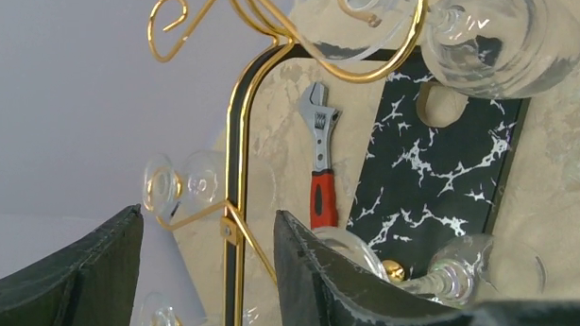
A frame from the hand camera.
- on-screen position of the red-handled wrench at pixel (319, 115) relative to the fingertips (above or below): Above.
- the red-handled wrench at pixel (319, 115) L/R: Right.
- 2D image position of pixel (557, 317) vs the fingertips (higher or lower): Lower.
